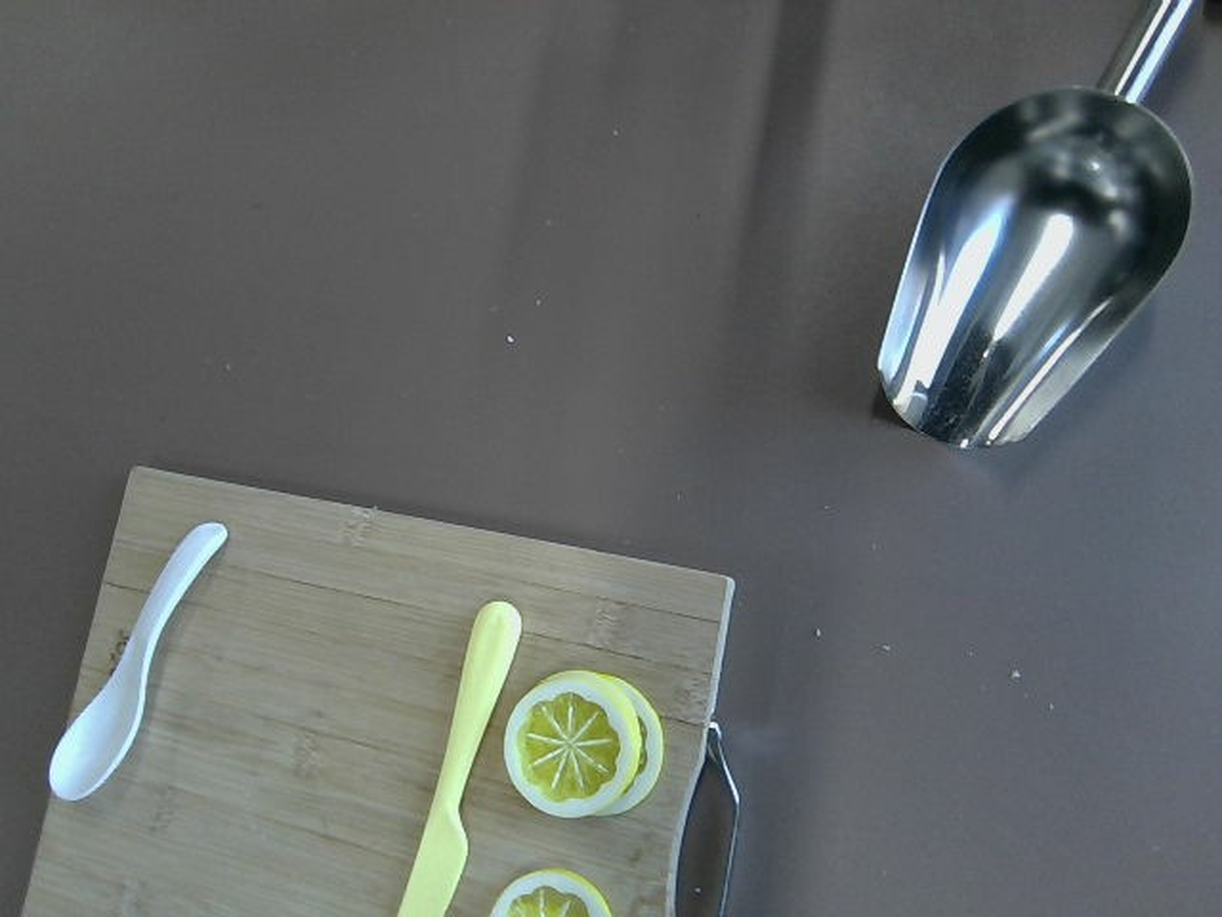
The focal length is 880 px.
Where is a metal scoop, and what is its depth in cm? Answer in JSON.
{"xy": [1024, 270], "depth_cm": 36.9}
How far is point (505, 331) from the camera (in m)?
0.452
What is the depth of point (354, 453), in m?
0.462
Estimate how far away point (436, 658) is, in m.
0.414
